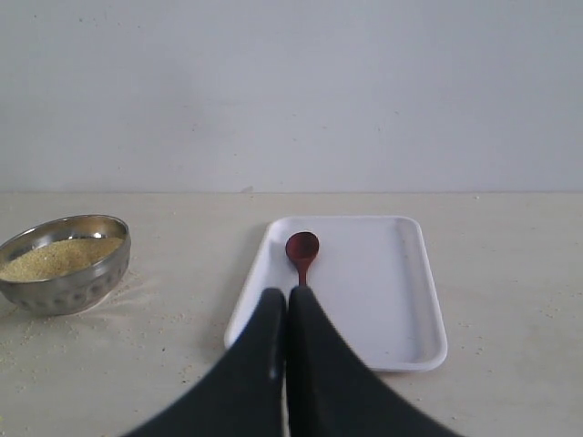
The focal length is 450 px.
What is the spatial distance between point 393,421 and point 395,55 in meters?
0.575

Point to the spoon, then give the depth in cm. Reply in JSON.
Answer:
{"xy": [302, 248], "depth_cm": 53.6}

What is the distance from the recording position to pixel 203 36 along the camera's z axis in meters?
0.613

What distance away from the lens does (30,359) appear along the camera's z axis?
0.424m

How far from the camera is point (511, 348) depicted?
38.8 cm

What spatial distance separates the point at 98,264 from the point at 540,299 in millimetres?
433

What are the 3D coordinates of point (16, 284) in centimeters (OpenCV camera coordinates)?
(-25.4, 8.0, 42.3)

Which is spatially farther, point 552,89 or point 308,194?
point 308,194

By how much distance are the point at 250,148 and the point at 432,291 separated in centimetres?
35.5

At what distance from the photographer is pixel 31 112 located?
0.725m

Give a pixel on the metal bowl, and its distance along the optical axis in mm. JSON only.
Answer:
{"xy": [64, 278], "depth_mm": 427}

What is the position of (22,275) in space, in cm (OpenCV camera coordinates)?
(-28.0, 8.0, 47.5)

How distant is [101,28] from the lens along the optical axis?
2.079 ft

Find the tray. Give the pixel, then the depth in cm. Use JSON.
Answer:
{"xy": [383, 291], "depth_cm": 47.1}

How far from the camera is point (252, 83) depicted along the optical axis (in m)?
0.634

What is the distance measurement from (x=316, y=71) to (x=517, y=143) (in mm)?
289

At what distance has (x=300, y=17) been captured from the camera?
57.8 centimetres

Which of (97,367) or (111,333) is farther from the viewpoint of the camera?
(111,333)

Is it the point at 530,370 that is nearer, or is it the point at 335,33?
the point at 530,370

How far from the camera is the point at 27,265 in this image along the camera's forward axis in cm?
49.2
